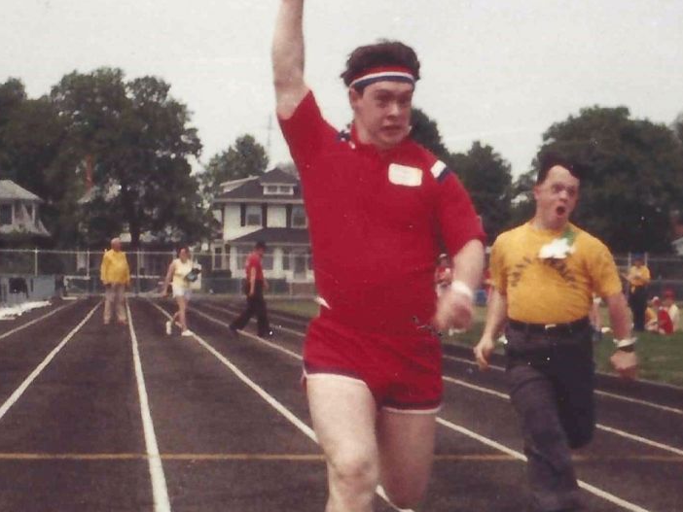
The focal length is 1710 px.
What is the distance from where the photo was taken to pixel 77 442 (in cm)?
1153

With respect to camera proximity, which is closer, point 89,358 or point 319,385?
point 319,385

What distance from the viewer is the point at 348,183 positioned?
5.51 m

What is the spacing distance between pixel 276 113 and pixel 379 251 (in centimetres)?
55

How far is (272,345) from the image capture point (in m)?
27.5

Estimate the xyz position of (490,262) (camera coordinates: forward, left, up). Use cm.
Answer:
(798, -70, -3)

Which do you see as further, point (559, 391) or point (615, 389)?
point (615, 389)

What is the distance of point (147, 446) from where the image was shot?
1141 centimetres

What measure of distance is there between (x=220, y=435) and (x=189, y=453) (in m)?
1.18

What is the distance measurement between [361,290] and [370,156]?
0.44 metres

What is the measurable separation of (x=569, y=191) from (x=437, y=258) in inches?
91.7

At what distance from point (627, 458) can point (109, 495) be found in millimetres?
3948

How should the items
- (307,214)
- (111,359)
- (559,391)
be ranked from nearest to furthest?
(307,214)
(559,391)
(111,359)

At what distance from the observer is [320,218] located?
18.2ft

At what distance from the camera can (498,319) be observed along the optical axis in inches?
321

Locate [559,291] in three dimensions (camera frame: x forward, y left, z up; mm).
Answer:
(7857, -1003, -165)

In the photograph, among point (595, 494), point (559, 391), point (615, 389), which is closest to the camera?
point (559, 391)

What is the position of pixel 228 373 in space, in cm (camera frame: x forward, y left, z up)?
(1953, 130, -135)

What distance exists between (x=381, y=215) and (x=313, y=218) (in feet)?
0.73

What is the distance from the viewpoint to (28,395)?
50.7ft

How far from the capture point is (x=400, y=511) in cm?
873

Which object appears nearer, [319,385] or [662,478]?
[319,385]

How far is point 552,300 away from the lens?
25.8 feet
